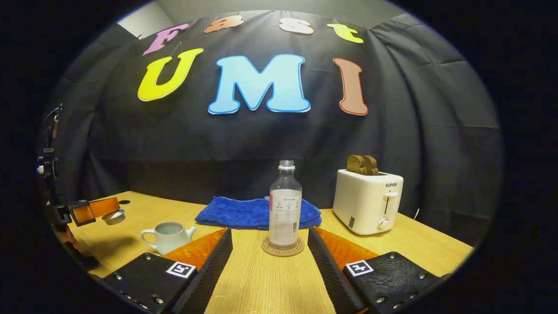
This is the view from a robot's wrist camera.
Operator: which one is more distant the open white teapot located at (168, 235) or the white toaster located at (367, 201)
Robot: The white toaster.
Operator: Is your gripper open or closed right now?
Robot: It's open.
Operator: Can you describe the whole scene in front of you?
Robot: I see a light wooden table in front of a black curtain with colourful letters on it. A bottle stands on a round coaster in the middle, with a blue cloth behind it, a small pale pot with a spout or handle to the left and a white toaster to the right. My gripper's two fingers reach in from the bottom of the view.
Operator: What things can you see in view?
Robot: I can see a bottle, a round coaster, a blue cloth, a small pale pot, a white toaster with bread in it, and colourful letters on a black curtain.
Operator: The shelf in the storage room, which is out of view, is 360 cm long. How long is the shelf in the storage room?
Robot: 360 cm.
